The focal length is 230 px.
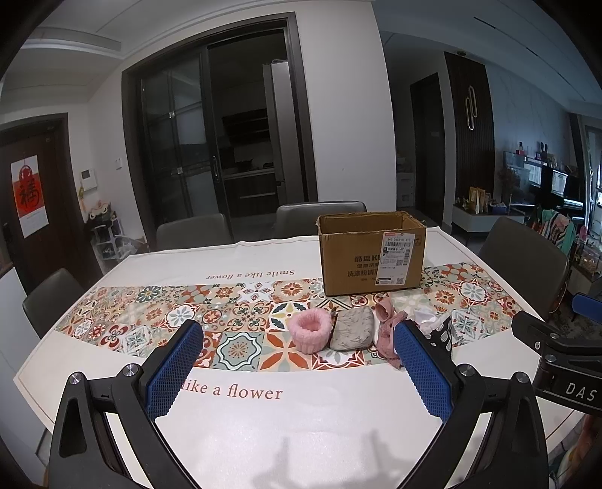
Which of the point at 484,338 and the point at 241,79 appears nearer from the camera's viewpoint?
the point at 484,338

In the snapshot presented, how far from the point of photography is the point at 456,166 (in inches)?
80.38

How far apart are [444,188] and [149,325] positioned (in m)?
3.184

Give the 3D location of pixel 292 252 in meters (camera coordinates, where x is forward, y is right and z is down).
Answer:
(0.757, -0.017, -0.010)

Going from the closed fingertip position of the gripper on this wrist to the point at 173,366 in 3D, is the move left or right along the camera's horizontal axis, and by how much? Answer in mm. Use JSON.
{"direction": "left", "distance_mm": 52}

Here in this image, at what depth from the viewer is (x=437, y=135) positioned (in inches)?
92.30

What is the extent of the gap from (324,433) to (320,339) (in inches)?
6.15

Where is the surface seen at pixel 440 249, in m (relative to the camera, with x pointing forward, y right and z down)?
(0.656, 0.464, -0.020)

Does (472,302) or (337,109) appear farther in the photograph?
(337,109)

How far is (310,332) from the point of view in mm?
362

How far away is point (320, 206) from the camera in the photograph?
0.885m

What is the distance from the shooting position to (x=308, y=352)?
37.4 centimetres

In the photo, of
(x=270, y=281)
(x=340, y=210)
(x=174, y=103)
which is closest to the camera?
(x=270, y=281)

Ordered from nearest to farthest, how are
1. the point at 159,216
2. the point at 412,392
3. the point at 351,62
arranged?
the point at 412,392
the point at 351,62
the point at 159,216

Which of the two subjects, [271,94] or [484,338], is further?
[271,94]

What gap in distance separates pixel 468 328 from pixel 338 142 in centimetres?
140.8

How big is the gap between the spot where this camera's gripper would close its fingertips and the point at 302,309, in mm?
373

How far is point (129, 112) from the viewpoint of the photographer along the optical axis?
1.304 meters

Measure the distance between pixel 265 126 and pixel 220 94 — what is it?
95.3cm

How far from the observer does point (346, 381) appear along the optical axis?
317 mm

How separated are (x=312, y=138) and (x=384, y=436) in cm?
157.9

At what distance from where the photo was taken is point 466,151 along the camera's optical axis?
193.6 cm

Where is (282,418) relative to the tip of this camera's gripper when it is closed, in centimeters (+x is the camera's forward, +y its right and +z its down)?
(14.0, -2.2, 19.6)

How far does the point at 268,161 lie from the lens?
3554 mm

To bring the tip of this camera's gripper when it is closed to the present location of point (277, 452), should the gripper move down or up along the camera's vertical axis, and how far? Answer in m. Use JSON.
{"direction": "down", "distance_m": 0.222}

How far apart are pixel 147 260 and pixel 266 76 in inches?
63.34

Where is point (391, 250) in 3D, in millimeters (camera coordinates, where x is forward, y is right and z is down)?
(458, 196, -11)
